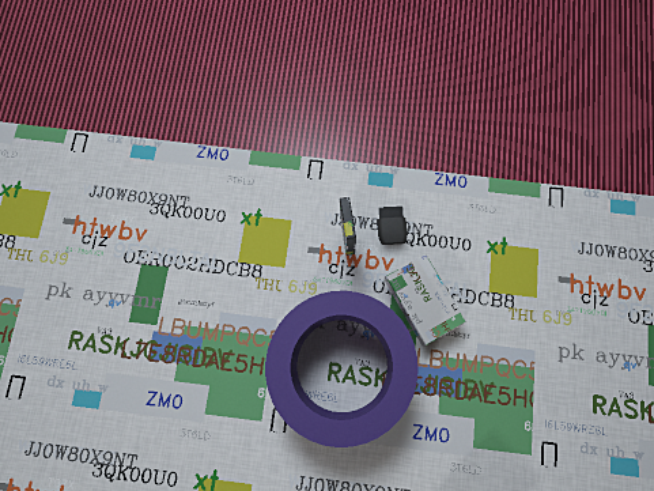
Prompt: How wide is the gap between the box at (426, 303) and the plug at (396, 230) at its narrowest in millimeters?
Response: 19

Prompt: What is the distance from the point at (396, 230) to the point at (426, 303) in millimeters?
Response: 70

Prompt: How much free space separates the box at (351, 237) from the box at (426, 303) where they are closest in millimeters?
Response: 34

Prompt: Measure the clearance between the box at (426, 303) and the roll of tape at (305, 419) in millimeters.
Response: 10

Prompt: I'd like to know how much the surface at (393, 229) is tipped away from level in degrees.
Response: 0

